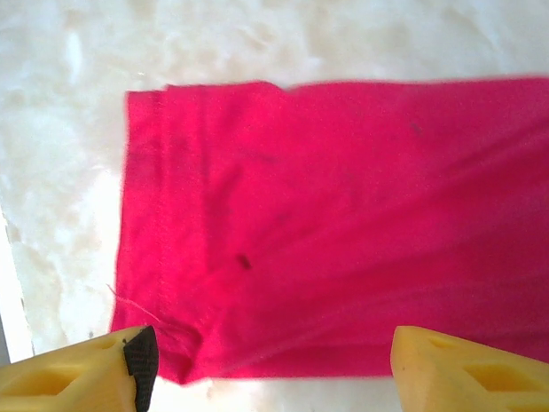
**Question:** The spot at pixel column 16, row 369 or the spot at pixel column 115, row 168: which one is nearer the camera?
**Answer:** Looking at the spot at pixel column 16, row 369 and the spot at pixel column 115, row 168, what sits nearer the lens is the spot at pixel column 16, row 369.

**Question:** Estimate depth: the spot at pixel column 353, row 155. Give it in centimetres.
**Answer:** Relative to the camera, the spot at pixel column 353, row 155 sits at a depth of 17.4 cm.

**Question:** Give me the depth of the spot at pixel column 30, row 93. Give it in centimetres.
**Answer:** Seen from the camera, the spot at pixel column 30, row 93 lies at a depth of 18.4 cm.

